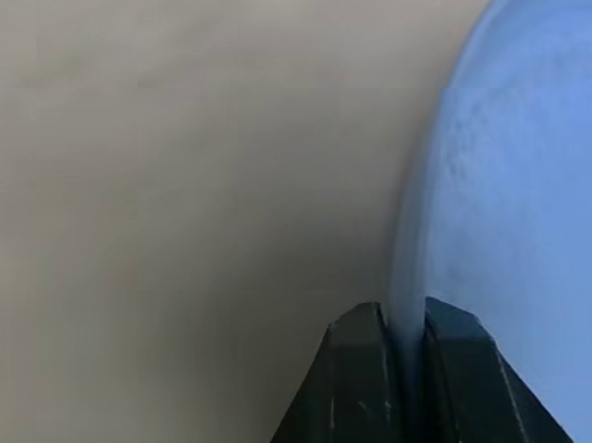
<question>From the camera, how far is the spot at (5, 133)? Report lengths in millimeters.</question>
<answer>118 mm</answer>
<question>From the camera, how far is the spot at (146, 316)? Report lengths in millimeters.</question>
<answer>110 mm</answer>
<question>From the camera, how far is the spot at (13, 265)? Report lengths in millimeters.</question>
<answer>108 mm</answer>
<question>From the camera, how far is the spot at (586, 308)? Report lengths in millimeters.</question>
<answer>123 mm</answer>
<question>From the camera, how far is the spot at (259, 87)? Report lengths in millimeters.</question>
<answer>142 mm</answer>
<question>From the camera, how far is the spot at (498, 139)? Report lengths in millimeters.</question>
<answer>127 mm</answer>
